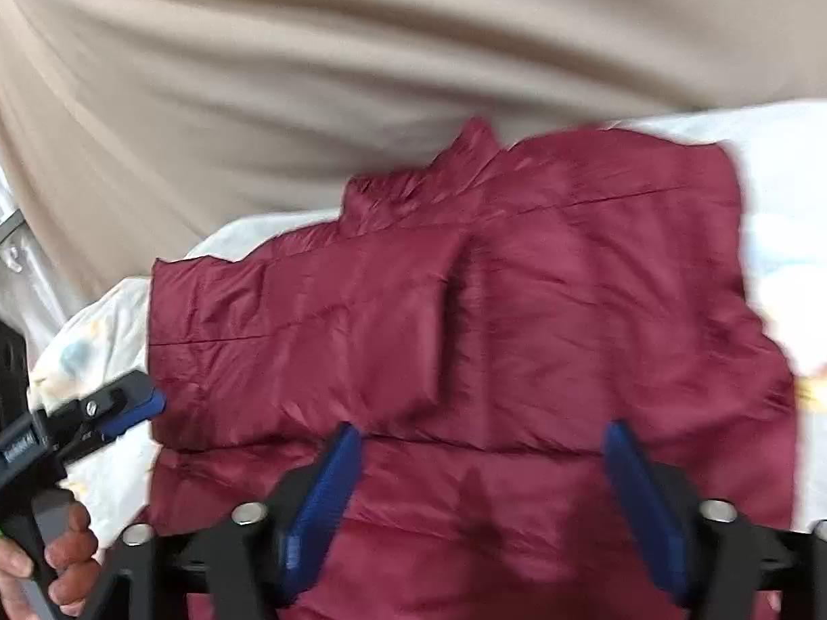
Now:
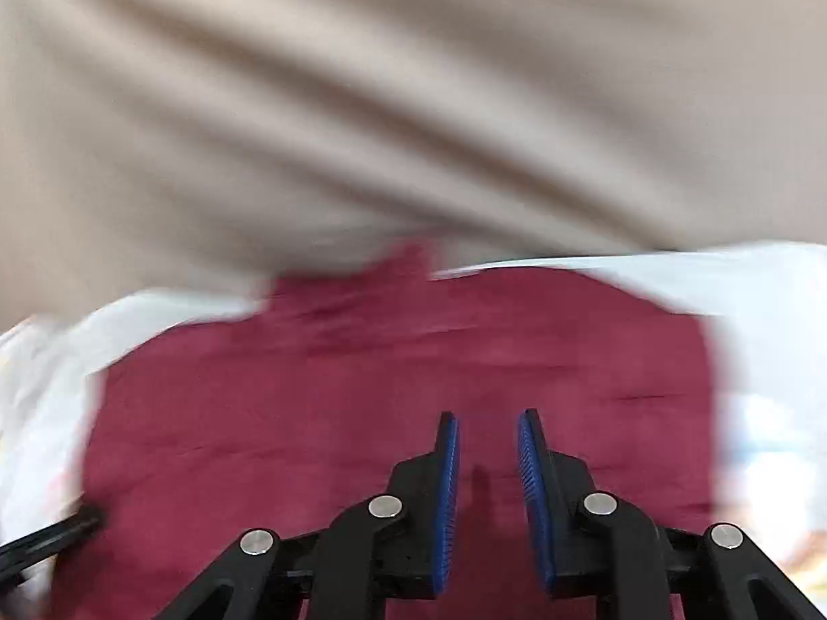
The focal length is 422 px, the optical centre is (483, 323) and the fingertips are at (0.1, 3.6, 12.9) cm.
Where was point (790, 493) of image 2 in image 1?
[823, 304]
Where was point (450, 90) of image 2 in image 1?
out of view
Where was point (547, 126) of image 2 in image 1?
[566, 13]
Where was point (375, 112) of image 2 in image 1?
[414, 24]
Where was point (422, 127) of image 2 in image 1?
[458, 29]
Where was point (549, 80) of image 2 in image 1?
out of view
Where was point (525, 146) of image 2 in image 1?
[551, 31]
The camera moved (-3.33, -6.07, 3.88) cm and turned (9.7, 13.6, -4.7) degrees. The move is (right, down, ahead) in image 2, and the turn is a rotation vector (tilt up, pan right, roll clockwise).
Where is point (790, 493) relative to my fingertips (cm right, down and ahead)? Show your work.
Same point in image 1: (823, 304)
Lens distortion: too large to triangulate
Estimated depth: about 18.1 cm
Right of the camera: about 17.8 cm
Down from the camera: about 9.8 cm
From the fingertips = (right, down, depth) - fingertips = (17.8, 9.8, 18.1) - (0.1, 3.6, 12.9) = (17.7, 6.2, 5.2) cm
Between the fingers? no
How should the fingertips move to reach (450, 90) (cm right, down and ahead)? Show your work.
Same point in image 1: out of view, so can't triangulate
Estimated depth: about 27.2 cm
Right of the camera: about -2.4 cm
Down from the camera: about -16.9 cm
From the fingertips = (right, down, depth) - fingertips = (-2.4, -16.9, 27.2) - (0.1, 3.6, 12.9) = (-2.5, -20.5, 14.3) cm
Between the fingers? no
